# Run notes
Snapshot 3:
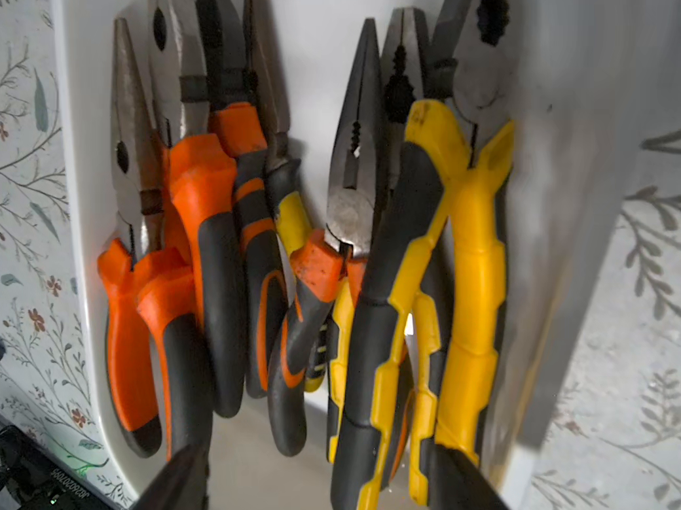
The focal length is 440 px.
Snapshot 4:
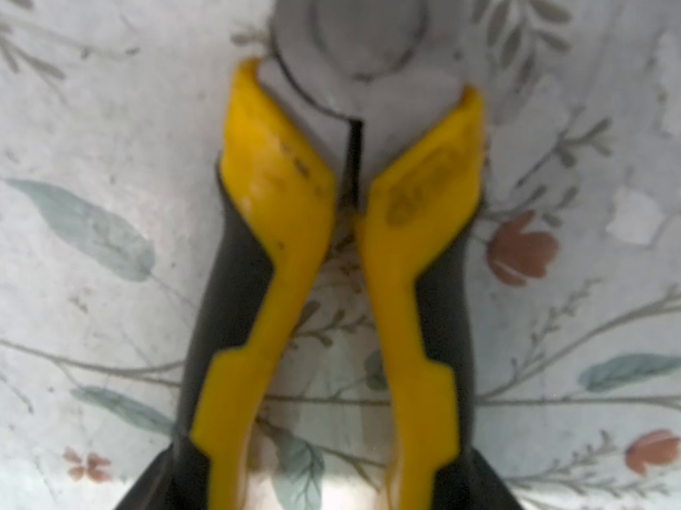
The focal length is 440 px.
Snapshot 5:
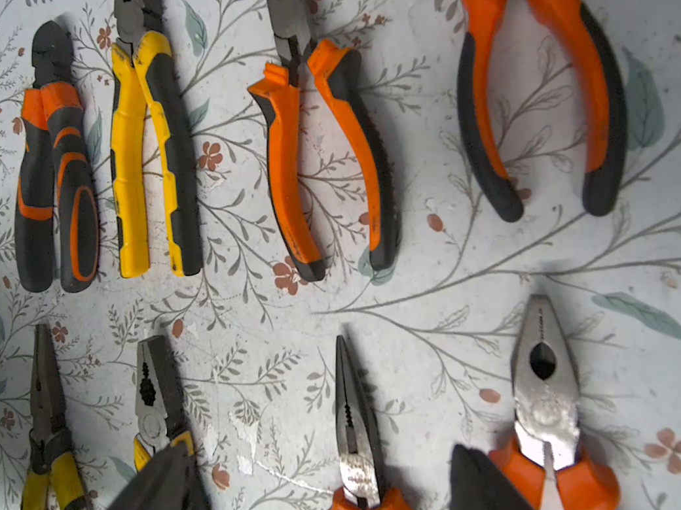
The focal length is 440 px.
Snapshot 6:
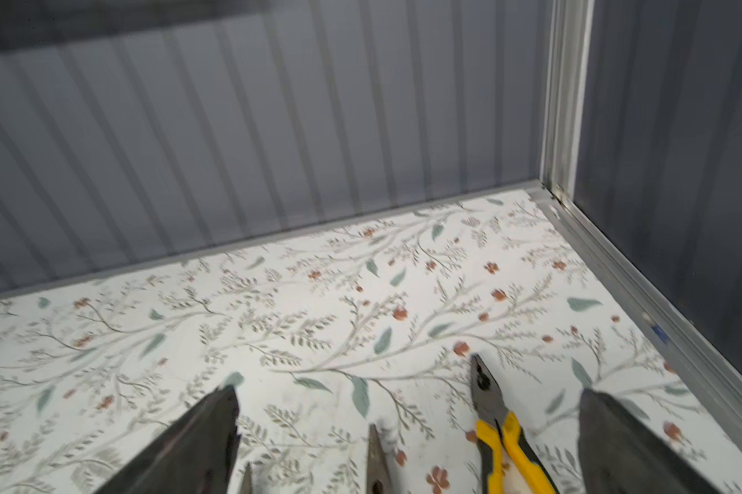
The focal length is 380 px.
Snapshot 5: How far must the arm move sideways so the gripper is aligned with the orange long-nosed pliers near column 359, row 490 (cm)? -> 1.5 right
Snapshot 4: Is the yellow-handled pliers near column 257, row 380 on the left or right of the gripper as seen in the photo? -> left
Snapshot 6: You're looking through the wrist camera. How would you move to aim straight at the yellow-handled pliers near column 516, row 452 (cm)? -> 7.2 right, 17.8 down
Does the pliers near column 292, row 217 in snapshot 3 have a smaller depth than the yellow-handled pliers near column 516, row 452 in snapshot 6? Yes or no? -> yes
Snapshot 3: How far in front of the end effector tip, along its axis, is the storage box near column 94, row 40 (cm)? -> 9.6
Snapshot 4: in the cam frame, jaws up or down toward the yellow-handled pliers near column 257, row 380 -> up
